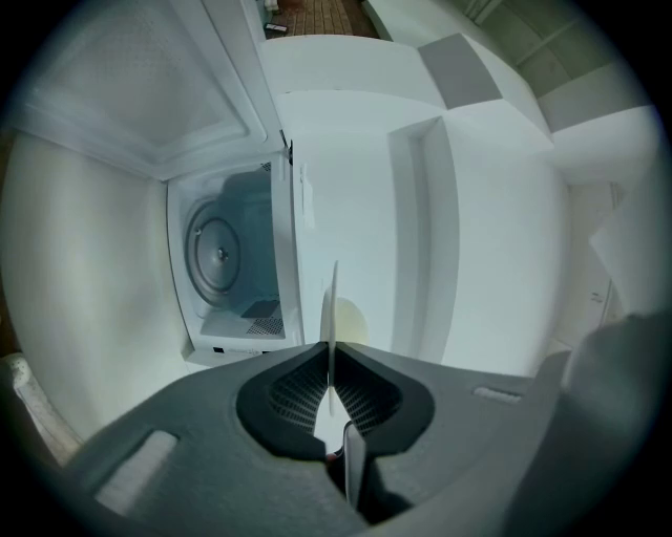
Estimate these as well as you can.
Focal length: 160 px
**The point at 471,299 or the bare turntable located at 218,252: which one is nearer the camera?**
The bare turntable located at 218,252

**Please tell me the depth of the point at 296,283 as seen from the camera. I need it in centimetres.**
23.0 cm

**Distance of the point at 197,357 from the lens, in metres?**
0.225 m

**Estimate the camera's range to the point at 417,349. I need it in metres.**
0.674 m

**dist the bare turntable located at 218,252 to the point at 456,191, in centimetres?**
70.4 cm

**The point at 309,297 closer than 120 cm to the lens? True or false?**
True

